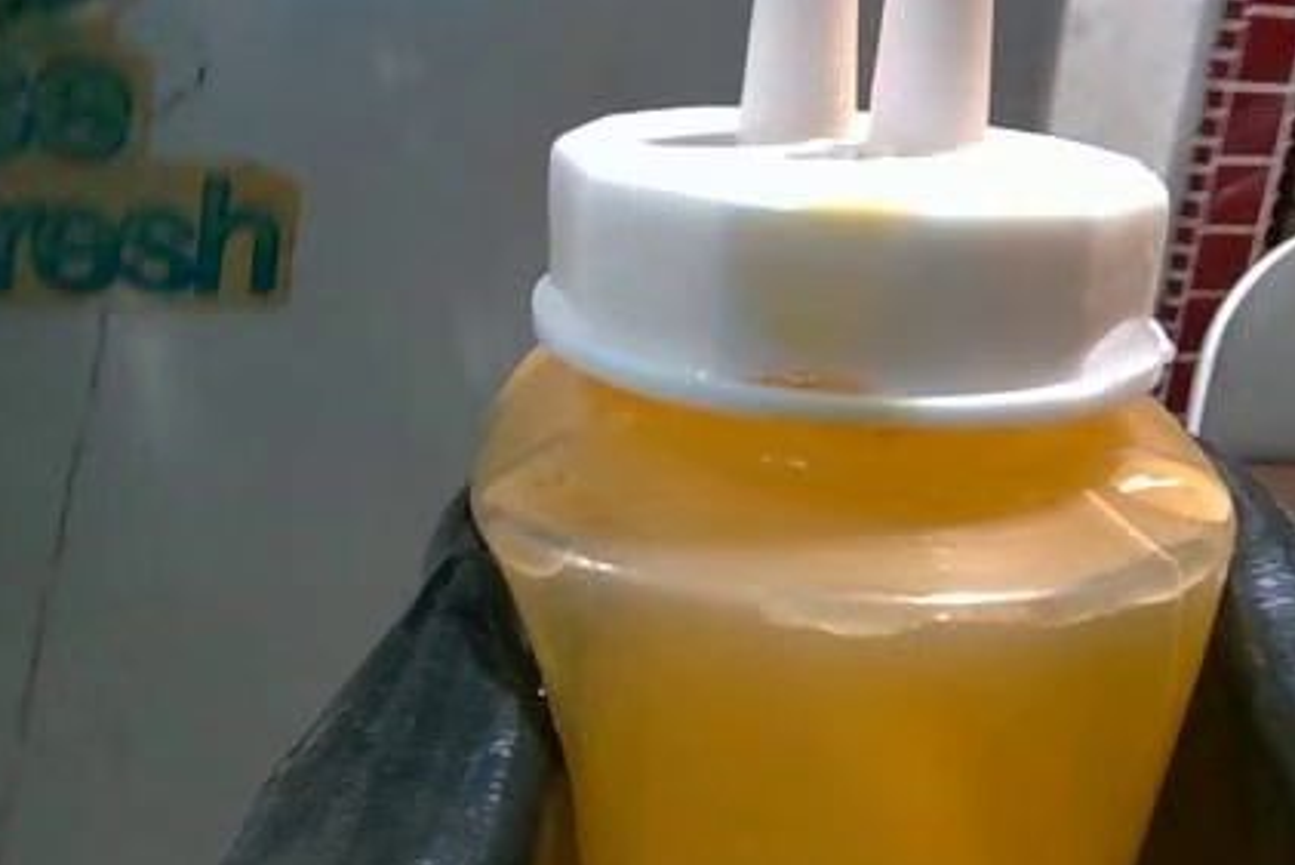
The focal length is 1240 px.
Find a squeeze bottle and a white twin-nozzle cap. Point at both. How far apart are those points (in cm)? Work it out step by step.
Squeeze bottle: at (859, 537), depth: about 6.1 cm
White twin-nozzle cap: at (798, 253), depth: about 5.8 cm
Difference across the image: about 1.4 cm
Depth difference = 6.1 - 5.8 = 0.3 cm
Distance = sqrt(difference across the image^2 + depth difference^2) = sqrt(1.4^2 + 0.3^2) = 1.4 cm
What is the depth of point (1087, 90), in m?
0.401
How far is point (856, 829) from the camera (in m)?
0.063
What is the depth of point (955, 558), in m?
0.060
